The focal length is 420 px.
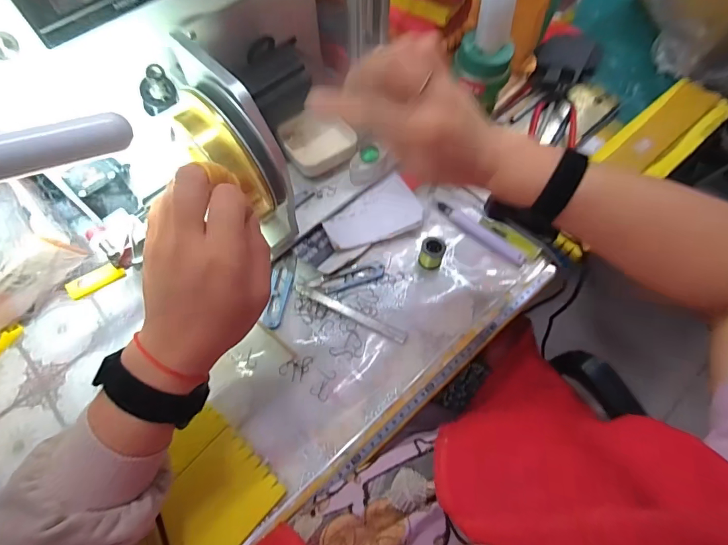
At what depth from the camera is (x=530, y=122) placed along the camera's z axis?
58.4 cm

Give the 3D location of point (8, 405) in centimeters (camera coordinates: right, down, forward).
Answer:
(-35.9, 13.5, 42.2)

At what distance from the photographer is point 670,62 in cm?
61.8

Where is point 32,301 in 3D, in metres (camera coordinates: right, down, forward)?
(-0.341, 0.030, 0.430)

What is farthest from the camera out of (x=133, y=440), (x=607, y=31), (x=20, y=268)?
(x=607, y=31)

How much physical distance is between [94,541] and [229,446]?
133mm

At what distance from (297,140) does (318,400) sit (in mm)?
316

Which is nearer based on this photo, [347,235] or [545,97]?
[347,235]

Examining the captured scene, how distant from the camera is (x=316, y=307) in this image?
1.523 feet

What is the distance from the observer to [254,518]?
36.5 centimetres

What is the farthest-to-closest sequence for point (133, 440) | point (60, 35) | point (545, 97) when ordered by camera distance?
point (545, 97)
point (60, 35)
point (133, 440)

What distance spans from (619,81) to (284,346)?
0.61 m

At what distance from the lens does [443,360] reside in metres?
0.44

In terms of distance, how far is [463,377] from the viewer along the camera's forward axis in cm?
55.4

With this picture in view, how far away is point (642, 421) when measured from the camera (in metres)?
0.26

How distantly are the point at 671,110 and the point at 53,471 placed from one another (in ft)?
2.48

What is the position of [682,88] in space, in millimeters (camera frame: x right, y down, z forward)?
(431, -250, 566)

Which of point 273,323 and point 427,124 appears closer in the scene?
point 427,124

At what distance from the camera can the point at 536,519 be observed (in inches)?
8.91

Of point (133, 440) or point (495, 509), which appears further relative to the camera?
point (133, 440)

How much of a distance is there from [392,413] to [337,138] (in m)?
0.33

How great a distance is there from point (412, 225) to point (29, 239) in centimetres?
38.3

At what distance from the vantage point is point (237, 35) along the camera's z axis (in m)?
0.44
